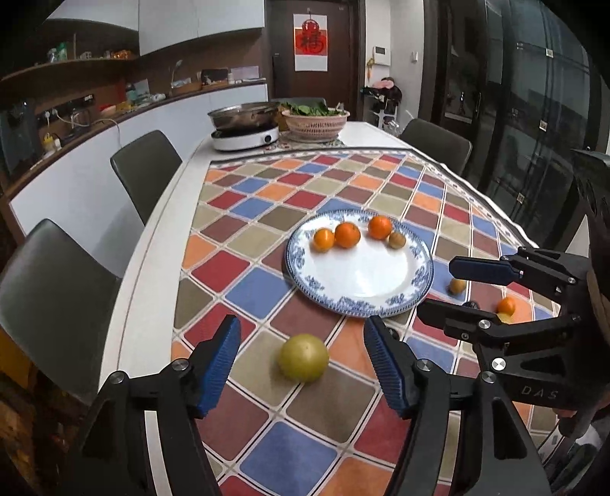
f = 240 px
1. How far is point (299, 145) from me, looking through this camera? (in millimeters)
744 mm
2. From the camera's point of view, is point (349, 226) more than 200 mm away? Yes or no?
yes
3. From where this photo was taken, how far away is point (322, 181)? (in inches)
20.5 in
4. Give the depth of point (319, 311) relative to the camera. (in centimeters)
27.6 cm
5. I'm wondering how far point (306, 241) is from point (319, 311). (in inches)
4.8 in
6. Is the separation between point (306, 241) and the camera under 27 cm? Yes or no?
no
